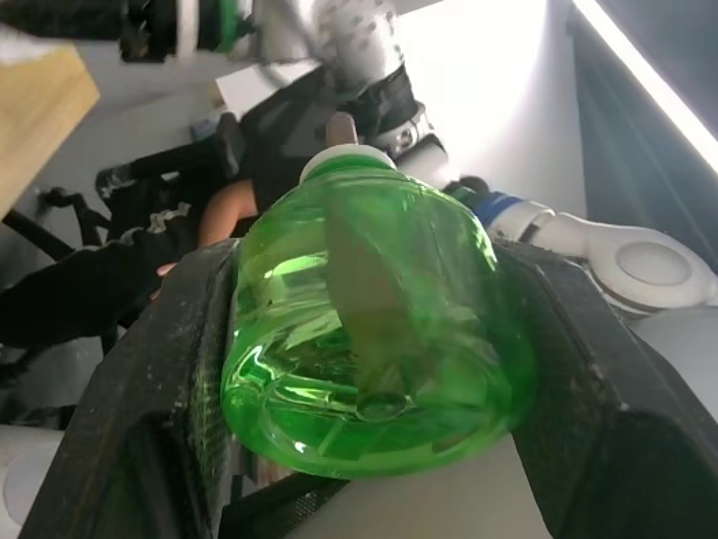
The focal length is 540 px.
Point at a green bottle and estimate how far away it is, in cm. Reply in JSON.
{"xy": [379, 360], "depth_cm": 7.2}
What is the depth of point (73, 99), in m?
0.517
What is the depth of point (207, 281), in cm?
7.9
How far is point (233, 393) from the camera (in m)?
0.074
